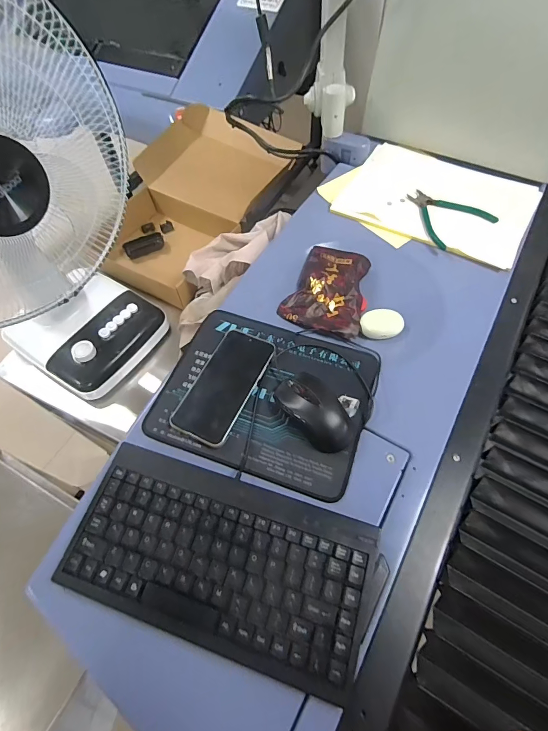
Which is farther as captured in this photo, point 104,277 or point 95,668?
point 104,277

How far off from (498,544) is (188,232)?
0.995m

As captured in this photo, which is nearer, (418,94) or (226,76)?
(418,94)

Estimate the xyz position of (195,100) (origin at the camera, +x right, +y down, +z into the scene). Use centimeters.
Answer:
(-24.9, -83.8, 116.7)

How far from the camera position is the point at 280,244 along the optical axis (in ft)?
2.031

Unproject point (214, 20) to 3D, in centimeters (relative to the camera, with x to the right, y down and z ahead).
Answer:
(-18.6, -108.3, 115.8)

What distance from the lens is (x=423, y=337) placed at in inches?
21.04

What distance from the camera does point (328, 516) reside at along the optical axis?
1.239 feet

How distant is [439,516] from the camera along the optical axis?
400mm

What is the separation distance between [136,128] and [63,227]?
2.565ft

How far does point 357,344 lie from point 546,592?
0.344 metres

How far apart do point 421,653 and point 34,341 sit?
2.955 ft

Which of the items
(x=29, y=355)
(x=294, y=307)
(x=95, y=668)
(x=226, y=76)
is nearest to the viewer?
(x=95, y=668)

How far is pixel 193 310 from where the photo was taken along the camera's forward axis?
800 mm

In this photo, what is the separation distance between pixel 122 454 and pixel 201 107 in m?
1.131

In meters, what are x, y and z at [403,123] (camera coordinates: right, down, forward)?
(0.260, -0.487, 0.742)

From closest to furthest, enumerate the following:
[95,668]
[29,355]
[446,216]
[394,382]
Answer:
1. [95,668]
2. [394,382]
3. [446,216]
4. [29,355]

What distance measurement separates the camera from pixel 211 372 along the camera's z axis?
483 mm

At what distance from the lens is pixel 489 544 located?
395mm

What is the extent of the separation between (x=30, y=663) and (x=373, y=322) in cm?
72.8

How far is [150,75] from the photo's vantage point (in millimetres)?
1178

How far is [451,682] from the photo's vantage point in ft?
1.099
